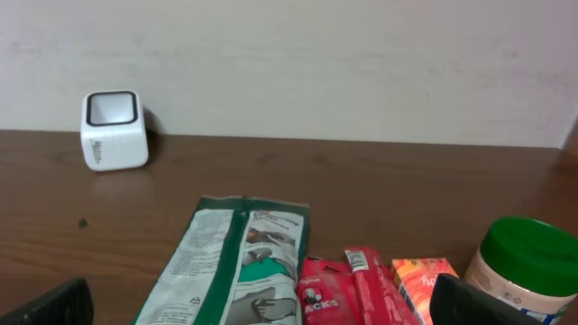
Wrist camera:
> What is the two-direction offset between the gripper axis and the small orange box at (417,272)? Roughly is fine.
right 14 cm, down 12 cm
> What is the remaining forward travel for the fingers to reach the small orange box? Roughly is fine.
17 cm
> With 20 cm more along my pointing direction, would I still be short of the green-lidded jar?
nope
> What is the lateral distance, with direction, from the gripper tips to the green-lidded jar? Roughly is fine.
right 20 cm
